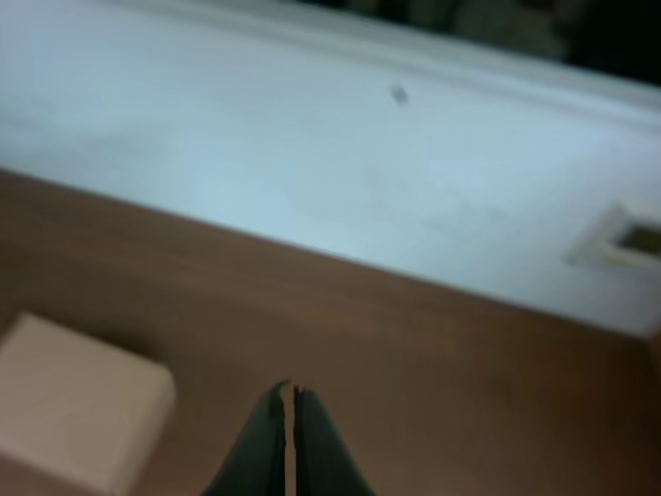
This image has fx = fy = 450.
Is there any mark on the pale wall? Yes, there is a small dark spot on the upper part of the wall.
Estimate the distance from the camera to the point near (638, 239). [mm] 704mm
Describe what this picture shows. A blurry view past dark gripper tips shows a brown surface with a pale, block-like object at the left, a whitish-blue wall behind it, and part of a light-framed item at the right.
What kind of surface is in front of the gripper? It is a plain brown, flat surface that meets a pale wall at the back.
